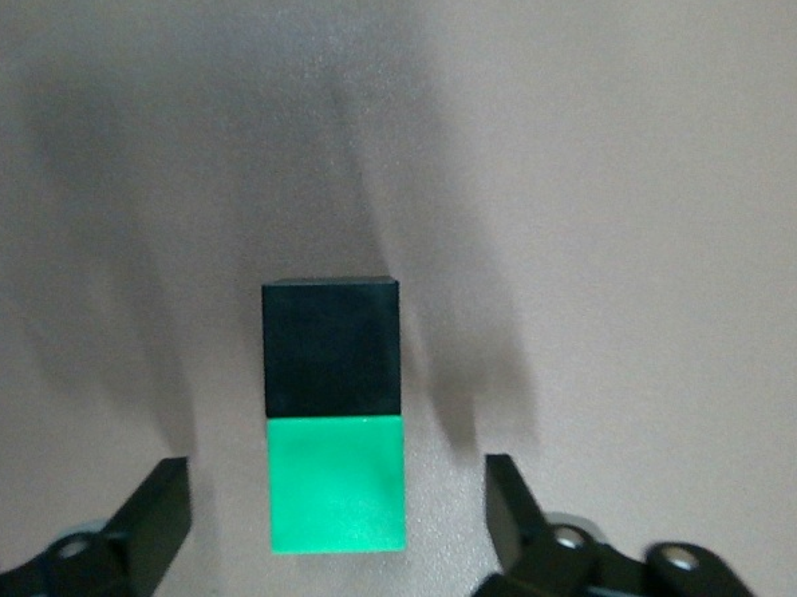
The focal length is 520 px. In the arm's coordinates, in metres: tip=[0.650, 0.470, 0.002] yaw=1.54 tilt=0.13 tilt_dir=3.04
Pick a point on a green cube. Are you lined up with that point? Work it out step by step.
Green cube: pixel (338, 483)
Going straight down, the gripper lands at: (337, 466)
Error right in the image ≈ 0.003 m
Error up in the image ≈ 0.008 m (measured in the arm's xy plane; from this camera angle, the point appears below the landing spot)
Image right, in the arm's axes = (cos(yaw), sin(yaw)) = (cos(1.54), sin(1.54)) = (0.031, 1.000)
Image up, in the arm's axes = (-sin(yaw), cos(yaw)) = (-1.000, 0.031)
Move = error right × image right + error up × image up = 0.003 × (0.031, 1.000) + 0.008 × (-1.000, 0.031) = (-0.008, 0.003) m
New position = tip + move = (0.650, 0.470) + (-0.008, 0.003) = (0.642, 0.473) m
Length of the move = √((-0.008)² + 0.003²) = 0.009 m
Lined up (within 0.02 m)? 0.009 < 0.02, so yes
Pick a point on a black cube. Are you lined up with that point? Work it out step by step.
Black cube: pixel (331, 346)
Going straight down, the gripper lands at: (337, 466)
Error right in the image ≈ 0.001 m
Error up in the image ≈ 0.043 m
Image right, in the arm's axes = (cos(yaw), sin(yaw)) = (cos(1.54), sin(1.54)) = (0.031, 1.000)
Image up, in the arm's axes = (-sin(yaw), cos(yaw)) = (-1.000, 0.031)
Move = error right × image right + error up × image up = 0.001 × (0.031, 1.000) + 0.043 × (-1.000, 0.031) = (-0.043, 0.002) m
New position = tip + move = (0.650, 0.470) + (-0.043, 0.002) = (0.607, 0.472) m
Length of the move = √((-0.043)² + 0.002²) = 0.043 m
Lined up (within 0.02 m)? 0.043 ≥ 0.02, so no
